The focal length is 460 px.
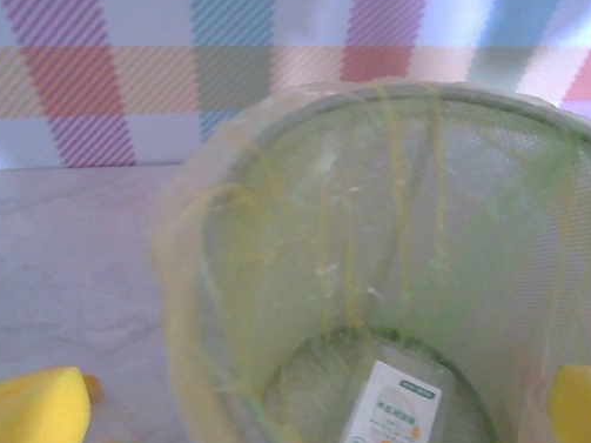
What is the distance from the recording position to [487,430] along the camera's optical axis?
416mm

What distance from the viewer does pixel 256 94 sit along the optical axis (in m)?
0.571

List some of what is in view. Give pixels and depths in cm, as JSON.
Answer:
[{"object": "white label", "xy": [389, 441], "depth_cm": 36.0}]

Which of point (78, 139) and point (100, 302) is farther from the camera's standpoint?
point (78, 139)

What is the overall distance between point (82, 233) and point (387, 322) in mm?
354

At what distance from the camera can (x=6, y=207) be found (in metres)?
0.551

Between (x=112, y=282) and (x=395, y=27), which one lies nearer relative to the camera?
(x=112, y=282)

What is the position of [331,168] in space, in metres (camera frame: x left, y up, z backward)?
(-0.023, 0.034, -0.292)

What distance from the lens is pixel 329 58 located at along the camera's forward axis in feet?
1.806

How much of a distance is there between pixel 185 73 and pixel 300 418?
39.0cm

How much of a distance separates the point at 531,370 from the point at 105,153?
533 mm

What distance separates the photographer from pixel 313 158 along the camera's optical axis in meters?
0.276

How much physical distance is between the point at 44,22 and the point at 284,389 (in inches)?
16.99

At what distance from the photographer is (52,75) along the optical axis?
20.07 inches

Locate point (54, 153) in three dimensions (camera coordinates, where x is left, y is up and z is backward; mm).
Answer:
(300, 85, -584)

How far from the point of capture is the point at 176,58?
51.8cm

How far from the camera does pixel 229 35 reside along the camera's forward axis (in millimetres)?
509

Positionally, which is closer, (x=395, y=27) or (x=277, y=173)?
(x=277, y=173)
